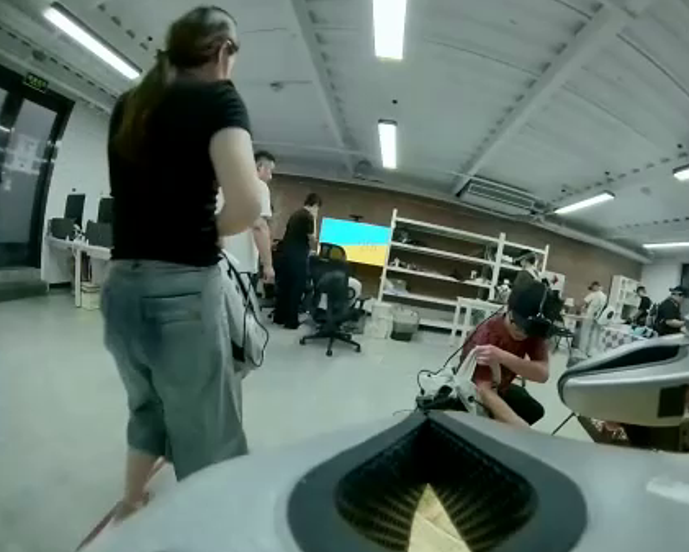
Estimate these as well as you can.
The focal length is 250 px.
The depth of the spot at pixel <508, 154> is 9.6 feet.
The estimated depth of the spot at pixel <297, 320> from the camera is 11.4 feet.
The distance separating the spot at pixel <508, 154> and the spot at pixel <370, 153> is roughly 7.6 feet.
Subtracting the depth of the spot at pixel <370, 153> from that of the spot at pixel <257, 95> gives -3.3 feet.
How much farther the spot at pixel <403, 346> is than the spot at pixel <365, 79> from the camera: 2.8 feet.
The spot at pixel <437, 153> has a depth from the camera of 11.9 feet.
